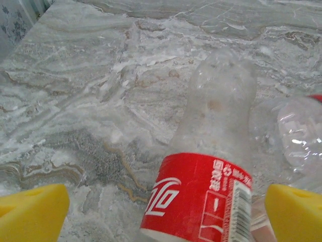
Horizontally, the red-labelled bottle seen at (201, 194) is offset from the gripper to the right.
